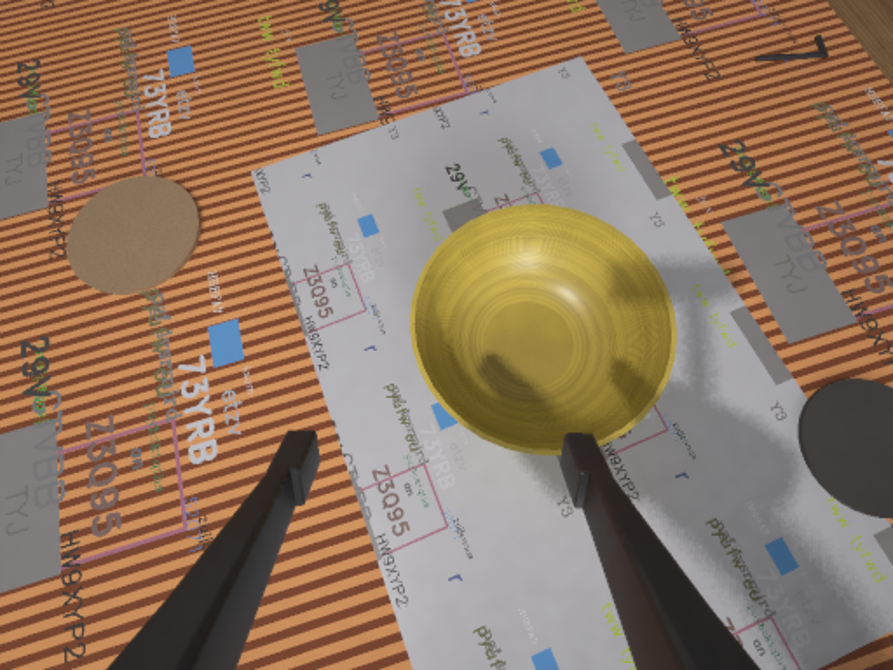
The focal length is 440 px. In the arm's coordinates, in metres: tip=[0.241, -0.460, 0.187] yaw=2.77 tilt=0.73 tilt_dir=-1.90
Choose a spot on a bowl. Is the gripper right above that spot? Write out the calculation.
Bowl: pixel (543, 328)
Going straight down, the gripper lands at: (450, 461)
Error right in the image: about 0.066 m
Error up in the image: about 0.090 m
Image right, in the arm's axes = (cos(yaw), sin(yaw)) = (cos(2.77), sin(2.77)) = (-0.932, 0.363)
Image up, in the arm's axes = (-sin(yaw), cos(yaw)) = (-0.363, -0.932)
Move = error right * image right + error up * image up = 0.066 * (-0.932, 0.363) + 0.090 * (-0.363, -0.932) = (-0.094, -0.060) m
Target = tip + move = (0.241, -0.460) + (-0.094, -0.060) = (0.147, -0.520) m
Distance to move = sqrt((-0.094)^2 + (-0.060)^2) = 0.112 m
Lined up (within 0.02 m)? 0.112 >= 0.02, so no
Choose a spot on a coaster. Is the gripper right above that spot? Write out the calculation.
Coaster: pixel (852, 444)
Going straight down, the gripper lands at: (450, 461)
Error right in the image: about 0.258 m
Error up in the image: about 0.012 m
Image right, in the arm's axes = (cos(yaw), sin(yaw)) = (cos(2.77), sin(2.77)) = (-0.932, 0.363)
Image up, in the arm's axes = (-sin(yaw), cos(yaw)) = (-0.363, -0.932)
Move = error right * image right + error up * image up = 0.258 * (-0.932, 0.363) + 0.012 * (-0.363, -0.932) = (-0.245, 0.082) m
Target = tip + move = (0.241, -0.460) + (-0.245, 0.082) = (-0.004, -0.378) m
Distance to move = sqrt((-0.245)^2 + 0.082^2) = 0.258 m
Lined up (within 0.02 m)? 0.258 >= 0.02, so no
